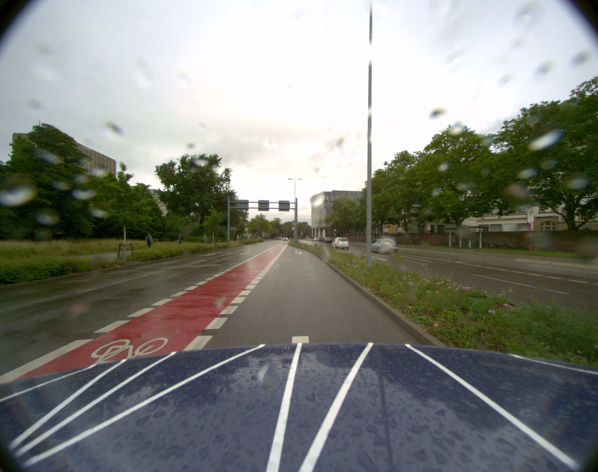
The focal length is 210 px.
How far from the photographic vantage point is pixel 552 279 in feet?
28.0

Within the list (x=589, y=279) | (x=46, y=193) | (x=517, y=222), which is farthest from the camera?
(x=517, y=222)

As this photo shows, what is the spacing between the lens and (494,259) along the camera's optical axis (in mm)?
15708

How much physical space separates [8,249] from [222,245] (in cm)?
1712

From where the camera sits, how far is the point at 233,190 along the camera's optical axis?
43.6 m

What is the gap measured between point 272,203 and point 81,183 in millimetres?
21303

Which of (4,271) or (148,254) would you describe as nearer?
(4,271)

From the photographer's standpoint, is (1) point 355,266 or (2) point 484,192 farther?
(2) point 484,192

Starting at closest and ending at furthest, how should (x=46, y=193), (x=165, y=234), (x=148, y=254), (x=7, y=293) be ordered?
(x=7, y=293)
(x=148, y=254)
(x=46, y=193)
(x=165, y=234)

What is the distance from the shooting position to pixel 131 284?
7.97 meters

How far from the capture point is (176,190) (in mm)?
37313

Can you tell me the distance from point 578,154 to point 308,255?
29.8m

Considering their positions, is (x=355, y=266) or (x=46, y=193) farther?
(x=46, y=193)

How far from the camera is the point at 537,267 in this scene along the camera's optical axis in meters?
12.0

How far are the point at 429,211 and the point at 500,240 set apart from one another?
31.6 feet

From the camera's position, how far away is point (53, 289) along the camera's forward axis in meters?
8.57

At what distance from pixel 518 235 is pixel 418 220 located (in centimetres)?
1891

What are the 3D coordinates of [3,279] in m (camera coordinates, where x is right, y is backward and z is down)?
(-9.80, -6.94, 1.35)

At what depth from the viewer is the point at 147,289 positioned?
715 centimetres

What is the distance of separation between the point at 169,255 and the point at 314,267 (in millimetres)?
12041

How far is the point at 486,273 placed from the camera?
10007mm

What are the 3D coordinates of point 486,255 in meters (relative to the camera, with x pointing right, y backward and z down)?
(15.24, -17.15, 1.42)

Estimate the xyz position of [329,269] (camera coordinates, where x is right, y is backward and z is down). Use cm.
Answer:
(146, -1051, 156)
